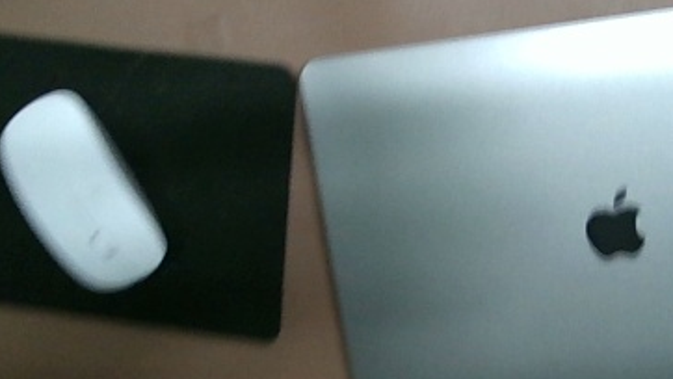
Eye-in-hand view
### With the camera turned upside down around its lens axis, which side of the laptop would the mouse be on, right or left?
right

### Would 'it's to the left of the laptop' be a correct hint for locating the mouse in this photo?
yes

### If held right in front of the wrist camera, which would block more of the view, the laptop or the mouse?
the laptop

